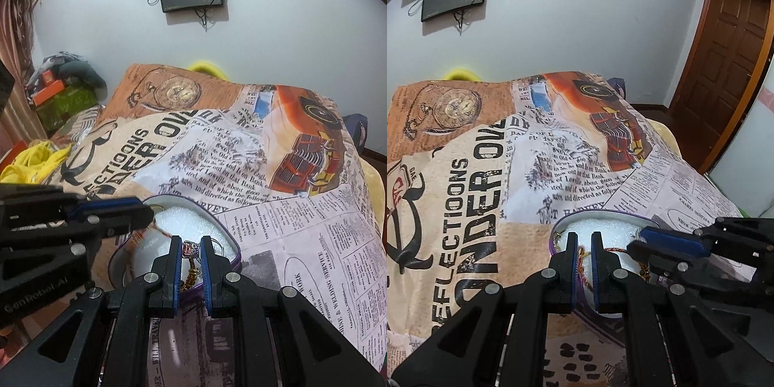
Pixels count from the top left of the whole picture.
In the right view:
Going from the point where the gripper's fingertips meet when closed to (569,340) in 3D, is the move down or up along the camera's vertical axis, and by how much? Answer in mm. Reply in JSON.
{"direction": "down", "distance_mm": 86}

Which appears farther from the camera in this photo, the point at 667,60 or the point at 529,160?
the point at 667,60

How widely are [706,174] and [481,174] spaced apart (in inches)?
52.63

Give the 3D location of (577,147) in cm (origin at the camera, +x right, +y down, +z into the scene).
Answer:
(-0.5, -6.8, 26.4)

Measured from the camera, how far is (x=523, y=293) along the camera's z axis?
0.065 meters

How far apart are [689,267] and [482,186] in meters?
0.208

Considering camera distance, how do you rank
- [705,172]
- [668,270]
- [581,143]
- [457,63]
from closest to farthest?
[668,270] → [581,143] → [457,63] → [705,172]

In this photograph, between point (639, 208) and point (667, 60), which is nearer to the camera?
point (639, 208)

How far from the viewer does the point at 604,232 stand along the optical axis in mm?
163

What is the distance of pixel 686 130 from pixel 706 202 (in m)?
1.887

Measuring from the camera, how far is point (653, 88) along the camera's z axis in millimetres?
1620

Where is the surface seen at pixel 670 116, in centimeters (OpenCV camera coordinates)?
(105.9, -90.0, 182.5)

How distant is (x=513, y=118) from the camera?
26.9 centimetres

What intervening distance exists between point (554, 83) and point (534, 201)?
49.9 cm

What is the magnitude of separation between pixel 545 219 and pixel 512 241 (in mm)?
40

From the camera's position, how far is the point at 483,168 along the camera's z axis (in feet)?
0.654

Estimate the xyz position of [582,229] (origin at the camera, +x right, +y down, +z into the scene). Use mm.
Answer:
(1, 33, 163)

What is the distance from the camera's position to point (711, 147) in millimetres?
1452

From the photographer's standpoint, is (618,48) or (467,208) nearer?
(467,208)

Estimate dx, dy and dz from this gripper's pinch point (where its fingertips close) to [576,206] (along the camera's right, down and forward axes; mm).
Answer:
(-8, -19, 75)

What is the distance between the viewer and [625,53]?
45.98 inches

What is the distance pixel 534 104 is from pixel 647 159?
0.360 metres

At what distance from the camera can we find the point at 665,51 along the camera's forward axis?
125.5cm

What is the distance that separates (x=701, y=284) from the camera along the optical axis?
72mm

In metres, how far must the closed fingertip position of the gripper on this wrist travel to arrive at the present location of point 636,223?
0.061

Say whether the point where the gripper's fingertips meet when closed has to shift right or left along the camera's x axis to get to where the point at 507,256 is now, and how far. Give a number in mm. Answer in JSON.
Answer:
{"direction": "left", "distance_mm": 67}

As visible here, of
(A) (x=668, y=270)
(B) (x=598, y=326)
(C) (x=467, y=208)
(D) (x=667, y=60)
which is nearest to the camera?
(A) (x=668, y=270)
